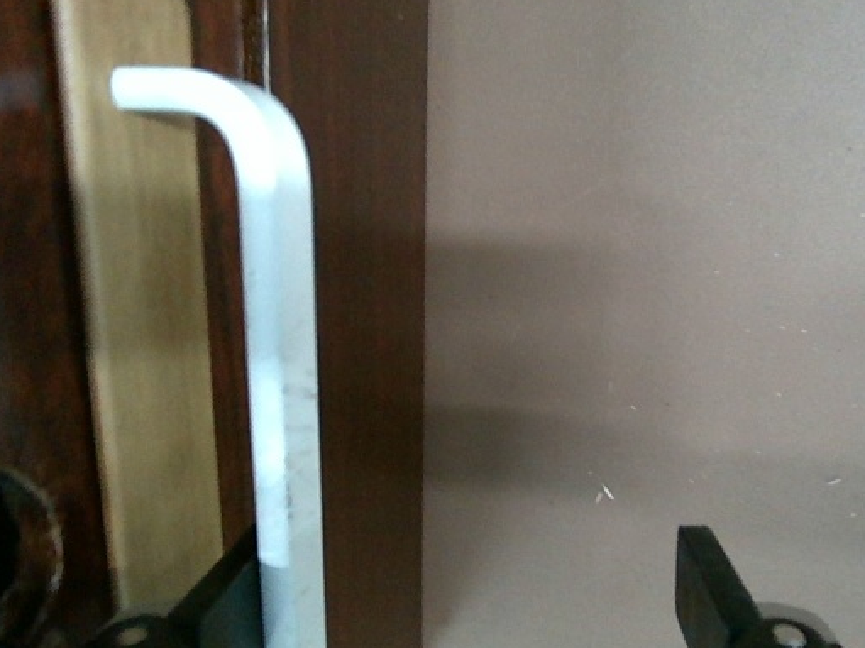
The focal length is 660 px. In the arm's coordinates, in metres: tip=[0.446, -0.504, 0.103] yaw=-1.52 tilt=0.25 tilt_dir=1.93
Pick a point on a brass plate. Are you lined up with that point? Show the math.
Brass plate: at (139, 324)
Where the gripper would land: (565, 418)
Gap right in the picture: about -0.060 m
Gap up in the picture: about 0.065 m
Picture right, in the arm's axes = (cos(yaw), sin(yaw)) = (cos(-1.52), sin(-1.52)) = (0.051, -0.999)
Picture up, in the arm's axes = (-sin(yaw), cos(yaw)) = (0.999, 0.051)
Move = gap right * picture right + gap up * picture up = -0.060 * (0.051, -0.999) + 0.065 * (0.999, 0.051) = (0.062, 0.063) m
New position = tip + move = (0.446, -0.504) + (0.062, 0.063) = (0.508, -0.441) m
Length of the move = sqrt(0.062^2 + 0.063^2) = 0.088 m
Lined up (within 0.02 m)? 0.088 >= 0.02, so no
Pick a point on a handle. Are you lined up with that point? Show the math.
Handle: at (283, 374)
Where the gripper would land: (565, 418)
Gap right in the picture: about -0.024 m
Gap up in the picture: about 0.057 m
Picture right, in the arm's axes = (cos(yaw), sin(yaw)) = (cos(-1.52), sin(-1.52)) = (0.051, -0.999)
Picture up, in the arm's axes = (-sin(yaw), cos(yaw)) = (0.999, 0.051)
Move = gap right * picture right + gap up * picture up = -0.024 * (0.051, -0.999) + 0.057 * (0.999, 0.051) = (0.056, 0.027) m
New position = tip + move = (0.446, -0.504) + (0.056, 0.027) = (0.502, -0.477) m
Length of the move = sqrt(0.056^2 + 0.027^2) = 0.062 m
Lined up (within 0.02 m)? 0.062 >= 0.02, so no
